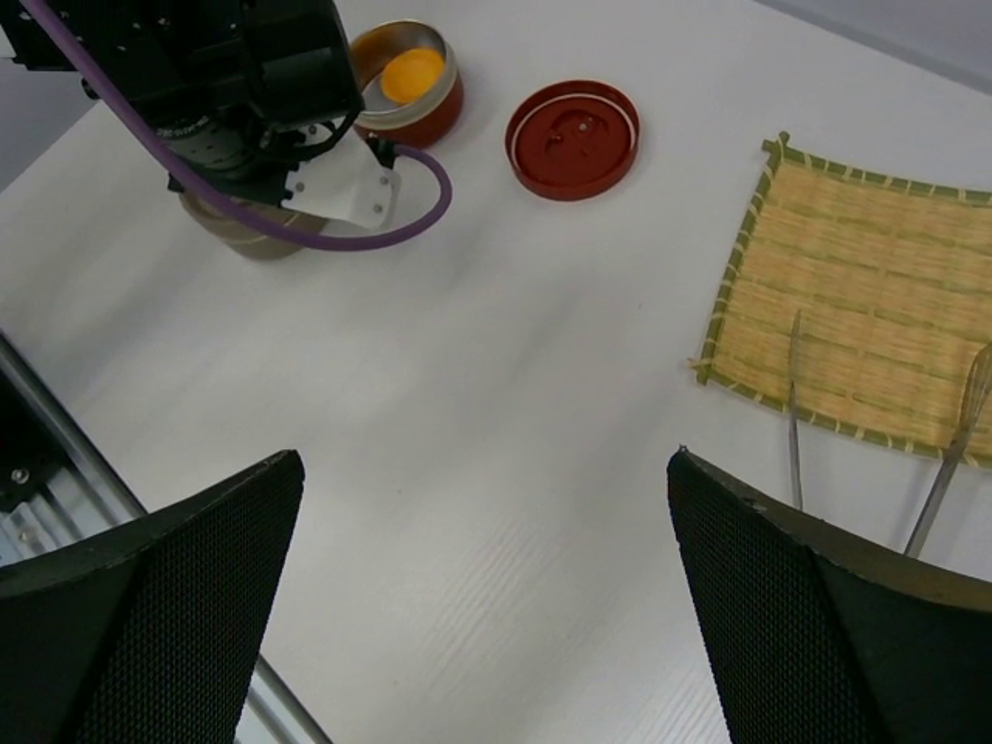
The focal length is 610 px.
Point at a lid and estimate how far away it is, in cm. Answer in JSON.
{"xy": [574, 132], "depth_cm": 53.9}
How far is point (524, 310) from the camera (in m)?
0.497
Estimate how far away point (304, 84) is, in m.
0.310
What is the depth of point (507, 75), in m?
0.583
